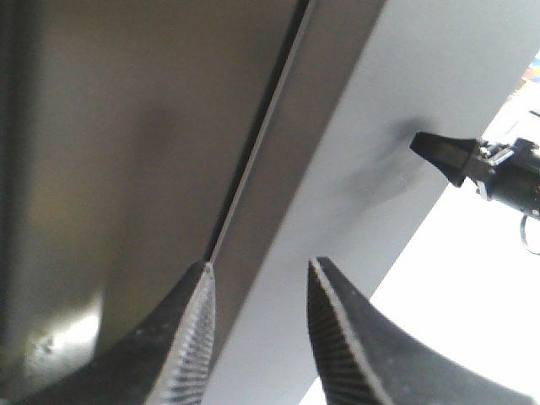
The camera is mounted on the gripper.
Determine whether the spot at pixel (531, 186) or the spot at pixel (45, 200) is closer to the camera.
the spot at pixel (45, 200)
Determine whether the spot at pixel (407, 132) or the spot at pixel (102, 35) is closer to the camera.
the spot at pixel (102, 35)
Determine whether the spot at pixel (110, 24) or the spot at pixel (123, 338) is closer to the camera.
the spot at pixel (123, 338)
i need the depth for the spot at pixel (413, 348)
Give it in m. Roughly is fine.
about 0.07 meters
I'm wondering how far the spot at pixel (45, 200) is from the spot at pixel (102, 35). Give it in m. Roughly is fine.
about 0.12 meters
